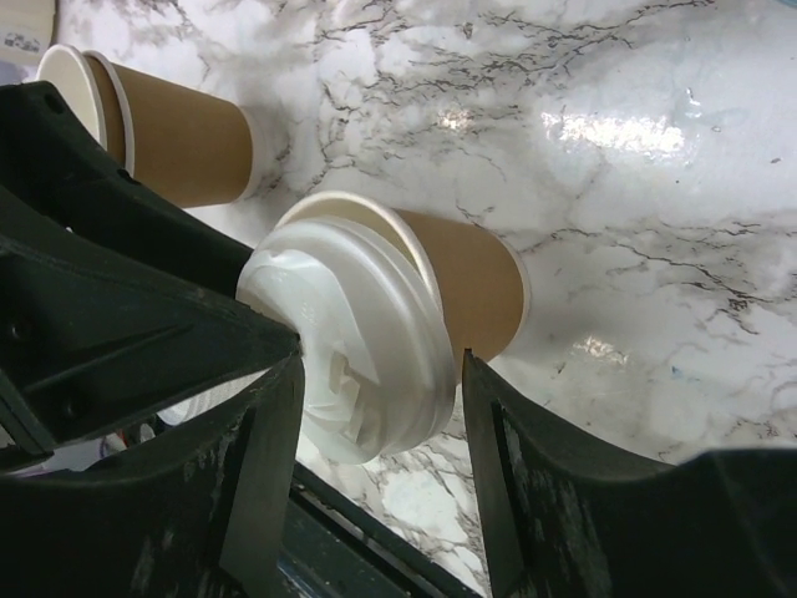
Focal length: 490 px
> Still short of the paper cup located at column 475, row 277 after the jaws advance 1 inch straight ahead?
Yes.
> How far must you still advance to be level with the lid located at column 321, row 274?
1.6 centimeters.
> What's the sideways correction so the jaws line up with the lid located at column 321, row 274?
Left 1.7 centimeters.
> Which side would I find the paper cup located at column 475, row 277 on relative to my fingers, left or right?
Right.
